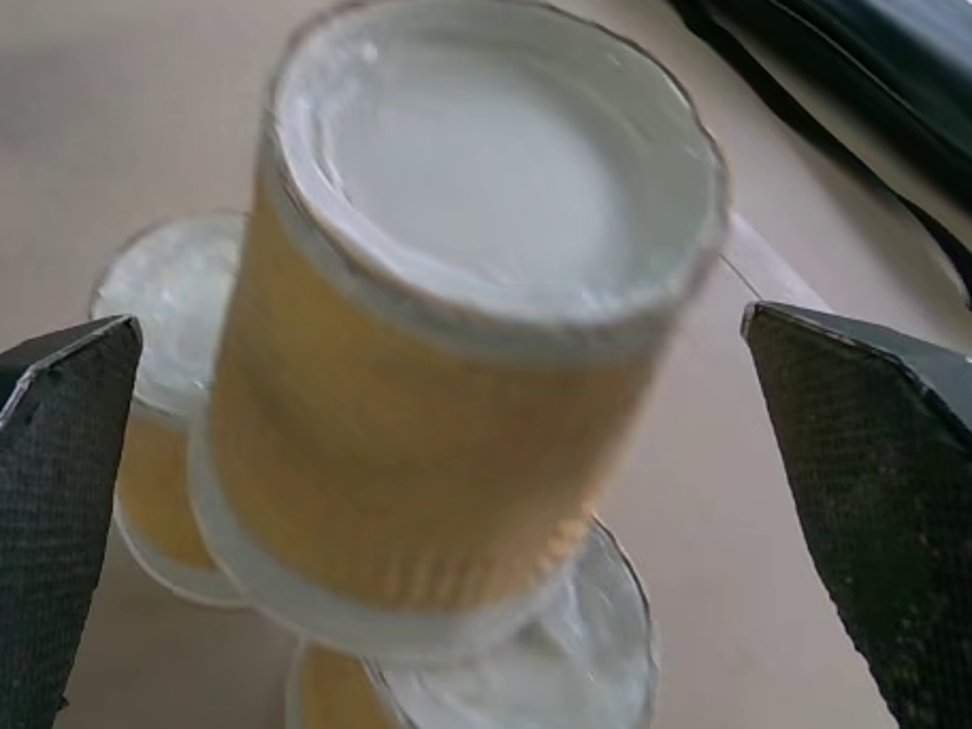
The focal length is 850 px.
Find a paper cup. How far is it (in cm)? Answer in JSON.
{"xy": [489, 222], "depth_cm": 8.2}
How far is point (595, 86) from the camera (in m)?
0.098
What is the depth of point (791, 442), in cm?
9.3
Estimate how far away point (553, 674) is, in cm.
13.0
